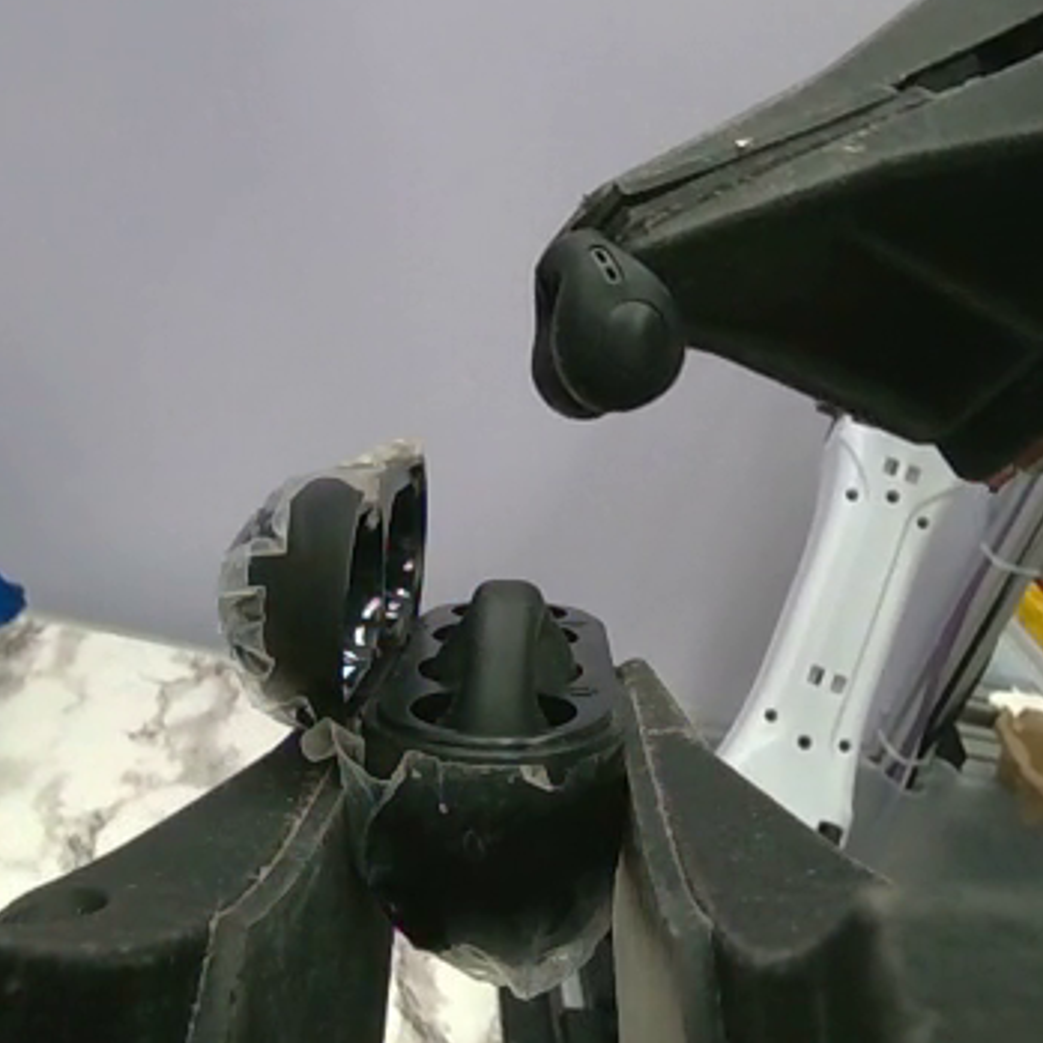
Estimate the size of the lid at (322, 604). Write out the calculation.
Physical size ≈ 2.1 cm
Edge pixels: (322, 473), (322, 718)
Size in pixels = 718 - 473 = 245 px
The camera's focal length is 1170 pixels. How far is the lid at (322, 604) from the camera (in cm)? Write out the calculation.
Depth = focal length × physical size / size in pixels = 1170 × 2.1 / 245 = 10.0 cm
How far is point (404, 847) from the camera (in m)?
0.096
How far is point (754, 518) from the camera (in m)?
0.784
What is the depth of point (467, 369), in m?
0.709
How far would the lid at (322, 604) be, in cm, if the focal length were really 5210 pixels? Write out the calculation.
Depth = focal length × physical size / size in pixels = 5210 × 2.1 / 245 = 44.7 cm
